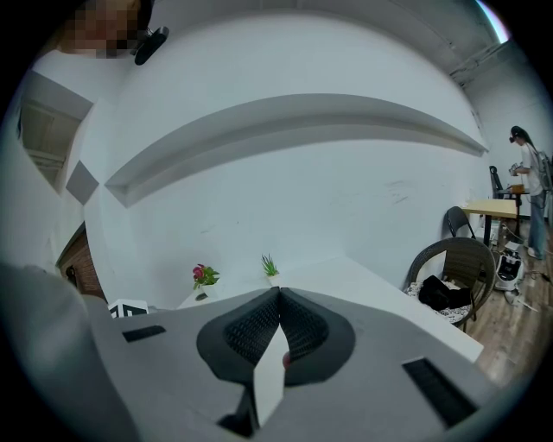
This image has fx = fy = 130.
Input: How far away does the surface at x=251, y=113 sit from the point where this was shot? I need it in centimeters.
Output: 45.4 cm.
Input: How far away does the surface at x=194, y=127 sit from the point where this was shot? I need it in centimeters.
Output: 42.4 cm.
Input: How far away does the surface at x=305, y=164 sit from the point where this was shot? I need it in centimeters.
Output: 56.9 cm.
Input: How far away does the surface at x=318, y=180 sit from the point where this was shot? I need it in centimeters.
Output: 57.6 cm.
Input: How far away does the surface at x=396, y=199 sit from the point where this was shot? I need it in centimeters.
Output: 59.5 cm.
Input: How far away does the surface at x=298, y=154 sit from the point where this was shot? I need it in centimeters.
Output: 56.4 cm.
